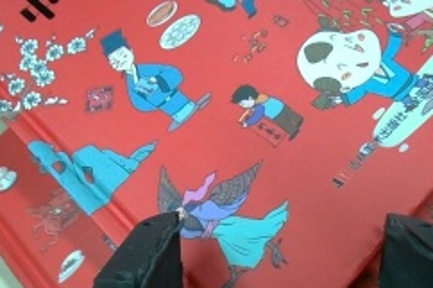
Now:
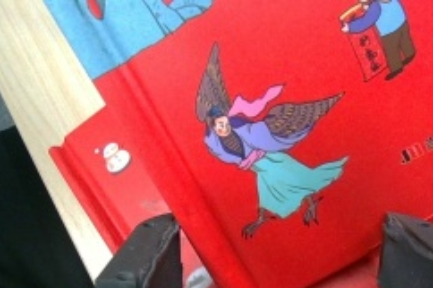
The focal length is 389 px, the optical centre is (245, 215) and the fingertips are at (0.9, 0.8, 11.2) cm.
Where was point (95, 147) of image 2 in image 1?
out of view
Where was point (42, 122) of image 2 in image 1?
out of view
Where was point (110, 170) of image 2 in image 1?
out of view
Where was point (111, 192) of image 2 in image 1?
[1, 207]
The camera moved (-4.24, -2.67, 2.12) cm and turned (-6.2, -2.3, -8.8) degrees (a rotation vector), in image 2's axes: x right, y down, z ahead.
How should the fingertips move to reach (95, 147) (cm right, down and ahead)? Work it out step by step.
Same point in image 1: out of view, so can't triangulate
Estimated depth ≈ 14.5 cm
Right of the camera = (x − centre x) × depth ÷ focal length = (95 − 245) × 14.5 ÷ 389 = -5.6 cm
Down from the camera = (y − centre y) × depth ÷ focal length = (147 − 215) × 14.5 ÷ 389 = -2.5 cm
From the fingertips = (right, down, depth) − fingertips = (-5.6, -2.5, 14.5) − (0.9, 0.8, 11.2) = (-6.5, -3.3, 3.3) cm
Between the fingers? no
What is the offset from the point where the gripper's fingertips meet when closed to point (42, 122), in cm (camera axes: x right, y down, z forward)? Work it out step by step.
Same point in image 1: out of view, so can't triangulate
Estimated depth ≈ 18.9 cm
Right of the camera = (x − centre x) × depth ÷ focal length = (42 − 245) × 18.9 ÷ 389 = -9.9 cm
Down from the camera = (y − centre y) × depth ÷ focal length = (122 − 215) × 18.9 ÷ 389 = -4.5 cm
From the fingertips = (right, down, depth) − fingertips = (-9.9, -4.5, 18.9) − (0.9, 0.8, 11.2) = (-10.8, -5.3, 7.7) cm
Between the fingers? no
